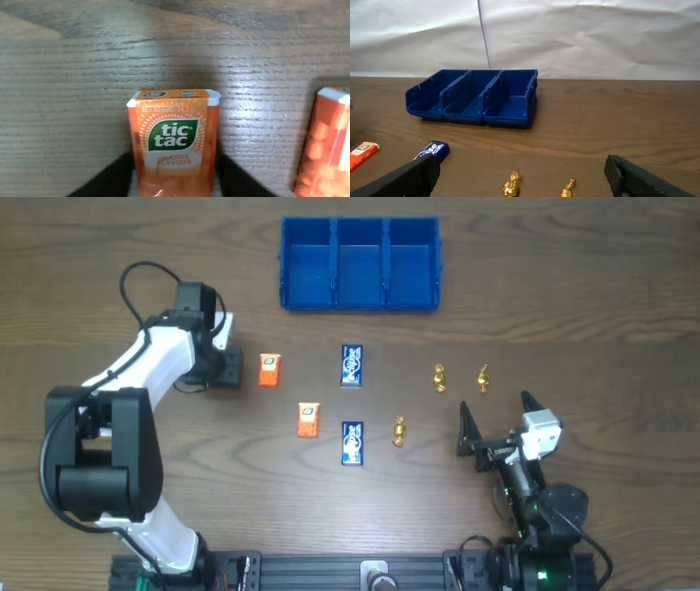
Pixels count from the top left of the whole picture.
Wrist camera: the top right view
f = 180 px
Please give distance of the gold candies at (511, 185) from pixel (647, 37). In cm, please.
Roughly 51.0 cm.
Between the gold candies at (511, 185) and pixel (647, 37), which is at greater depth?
Pixel (647, 37).
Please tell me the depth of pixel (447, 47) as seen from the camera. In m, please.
Roughly 0.624 m.
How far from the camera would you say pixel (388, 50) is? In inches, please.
Roughly 27.2 in.
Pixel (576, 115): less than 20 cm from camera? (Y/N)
N.
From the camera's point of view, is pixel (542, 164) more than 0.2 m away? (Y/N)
Y.
